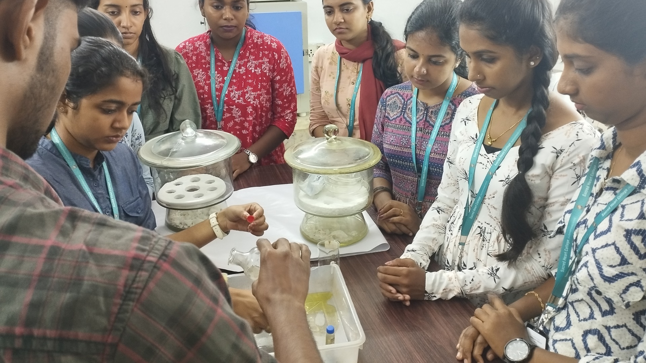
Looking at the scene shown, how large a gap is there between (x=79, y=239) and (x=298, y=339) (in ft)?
1.30

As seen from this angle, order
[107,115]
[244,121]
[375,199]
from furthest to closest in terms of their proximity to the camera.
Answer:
[244,121] → [375,199] → [107,115]

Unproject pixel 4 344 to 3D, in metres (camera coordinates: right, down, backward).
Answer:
(-0.30, 0.16, -0.45)

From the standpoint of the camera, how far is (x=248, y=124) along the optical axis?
227 cm

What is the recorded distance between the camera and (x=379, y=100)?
225cm

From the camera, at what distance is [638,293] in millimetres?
912

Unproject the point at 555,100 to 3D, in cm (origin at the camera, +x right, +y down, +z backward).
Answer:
(64, -22, -130)

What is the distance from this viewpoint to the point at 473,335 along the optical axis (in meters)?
1.08

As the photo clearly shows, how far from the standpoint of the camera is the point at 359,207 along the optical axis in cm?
144

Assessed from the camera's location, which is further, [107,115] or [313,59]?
[313,59]

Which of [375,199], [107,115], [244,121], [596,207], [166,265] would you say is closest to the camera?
[166,265]

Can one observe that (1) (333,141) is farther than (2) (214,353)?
Yes

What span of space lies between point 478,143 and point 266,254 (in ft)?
2.55

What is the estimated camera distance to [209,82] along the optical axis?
7.28 ft

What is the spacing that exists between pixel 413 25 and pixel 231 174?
0.86 metres

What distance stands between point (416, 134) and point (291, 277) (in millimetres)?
1051

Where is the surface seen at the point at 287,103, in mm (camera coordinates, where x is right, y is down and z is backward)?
(-176, -387, -2350)

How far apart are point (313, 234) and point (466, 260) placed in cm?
48

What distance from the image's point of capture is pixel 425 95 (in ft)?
5.94

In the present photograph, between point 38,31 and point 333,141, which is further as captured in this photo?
point 333,141

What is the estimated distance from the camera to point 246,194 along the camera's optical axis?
6.18 ft

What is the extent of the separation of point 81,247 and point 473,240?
45.3 inches

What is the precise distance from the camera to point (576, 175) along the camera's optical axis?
3.95 ft
